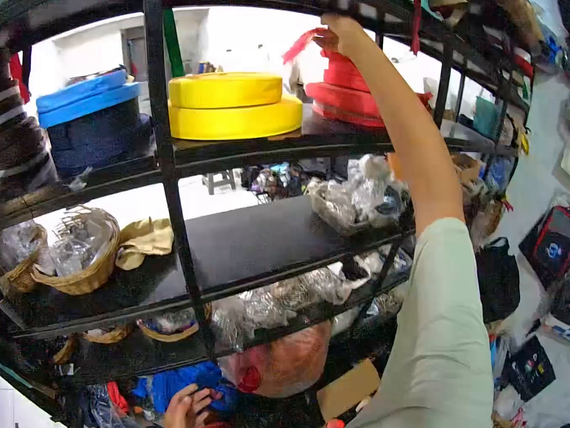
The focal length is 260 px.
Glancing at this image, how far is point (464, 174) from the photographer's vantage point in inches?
35.08

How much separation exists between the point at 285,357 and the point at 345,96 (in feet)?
2.348

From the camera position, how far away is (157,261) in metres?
0.475

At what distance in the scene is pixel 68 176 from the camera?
0.237m

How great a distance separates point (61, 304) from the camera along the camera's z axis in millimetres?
397

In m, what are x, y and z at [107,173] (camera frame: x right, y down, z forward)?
(-0.212, -0.055, 0.258)

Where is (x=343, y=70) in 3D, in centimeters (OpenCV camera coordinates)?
(12.3, -28.7, 45.1)

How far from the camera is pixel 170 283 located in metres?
0.453

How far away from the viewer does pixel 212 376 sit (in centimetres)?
60.7

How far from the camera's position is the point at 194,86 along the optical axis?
0.310 meters

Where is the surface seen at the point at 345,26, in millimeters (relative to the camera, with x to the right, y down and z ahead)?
(102, -287, 312)

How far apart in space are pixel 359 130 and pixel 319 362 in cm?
73.8

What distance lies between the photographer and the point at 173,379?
569 mm

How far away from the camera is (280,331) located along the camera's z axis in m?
0.691
